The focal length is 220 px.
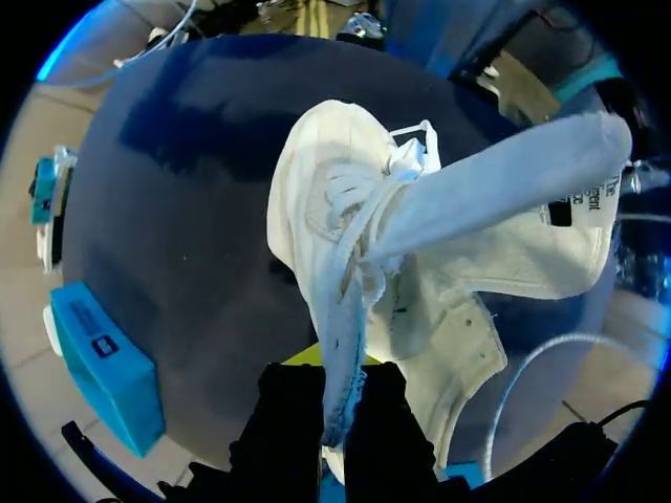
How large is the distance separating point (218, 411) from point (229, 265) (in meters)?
0.285

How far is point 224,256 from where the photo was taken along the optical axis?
0.261 m

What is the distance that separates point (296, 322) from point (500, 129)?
1.316 feet

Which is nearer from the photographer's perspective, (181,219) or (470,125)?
(470,125)

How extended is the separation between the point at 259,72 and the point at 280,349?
0.401 m

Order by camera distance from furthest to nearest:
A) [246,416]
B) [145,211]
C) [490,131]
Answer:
[246,416]
[145,211]
[490,131]

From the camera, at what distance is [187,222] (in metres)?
0.261

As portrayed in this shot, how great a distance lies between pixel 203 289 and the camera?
0.879 ft

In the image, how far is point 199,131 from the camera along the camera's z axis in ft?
0.810

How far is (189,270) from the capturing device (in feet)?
0.876

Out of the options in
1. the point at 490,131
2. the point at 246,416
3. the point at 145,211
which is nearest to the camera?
the point at 490,131

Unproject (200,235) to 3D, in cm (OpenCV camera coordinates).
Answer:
(-17.9, -2.9, 26.1)

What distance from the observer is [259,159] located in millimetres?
246

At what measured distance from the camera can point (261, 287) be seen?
0.261 m

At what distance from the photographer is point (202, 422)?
0.991 ft

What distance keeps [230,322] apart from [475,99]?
1.578ft

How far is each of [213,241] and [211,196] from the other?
6.0 centimetres

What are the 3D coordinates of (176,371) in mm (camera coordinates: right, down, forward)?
(-288, 211, 290)

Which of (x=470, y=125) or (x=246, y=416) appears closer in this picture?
(x=470, y=125)

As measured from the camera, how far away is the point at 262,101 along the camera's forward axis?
238 mm

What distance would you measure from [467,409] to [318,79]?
22.19 inches

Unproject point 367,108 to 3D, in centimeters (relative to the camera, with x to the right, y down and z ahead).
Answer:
(4.2, -18.6, 23.1)
